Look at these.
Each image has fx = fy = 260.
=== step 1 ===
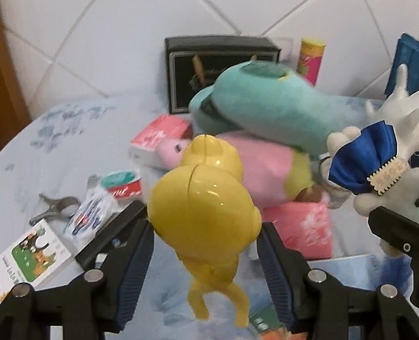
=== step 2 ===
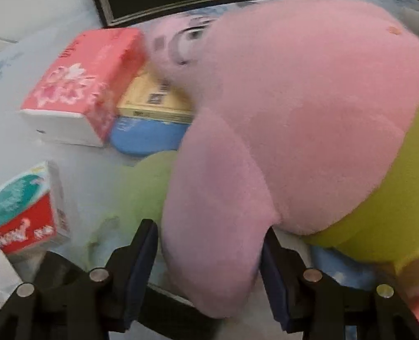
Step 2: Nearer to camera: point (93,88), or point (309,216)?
Point (309,216).
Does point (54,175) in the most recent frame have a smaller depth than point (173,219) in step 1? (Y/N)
N.
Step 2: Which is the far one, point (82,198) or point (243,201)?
Point (82,198).
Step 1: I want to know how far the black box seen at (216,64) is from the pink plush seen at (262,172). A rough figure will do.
35 centimetres.
